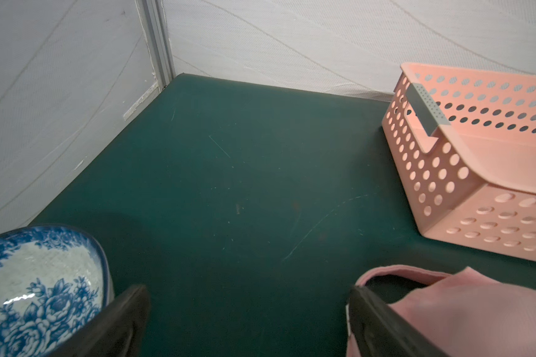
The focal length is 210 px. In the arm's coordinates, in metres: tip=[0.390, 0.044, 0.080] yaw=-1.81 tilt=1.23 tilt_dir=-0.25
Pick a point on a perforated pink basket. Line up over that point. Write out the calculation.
Perforated pink basket: pixel (466, 120)
Spot straight below the gripper: (244, 331)
Offset right in the picture ≈ 0.314 m
Offset up in the picture ≈ 0.229 m
Picture right, in the arm's axes = (cos(yaw), sin(yaw)) = (cos(-1.81), sin(-1.81)) = (-0.237, -0.972)
Picture up, in the arm's axes = (-sin(yaw), cos(yaw)) = (0.972, -0.237)
Move = offset right · picture right + offset up · picture up = 0.314 · (-0.237, -0.972) + 0.229 · (0.972, -0.237) = (0.148, -0.359) m
Goal = tip + move = (0.390, 0.044) + (0.148, -0.359) = (0.538, -0.315) m
Length of the move = √(0.148² + (-0.359)²) = 0.388 m
Lined up before moving (within 0.02 m)? 0.388 ≥ 0.02, so no
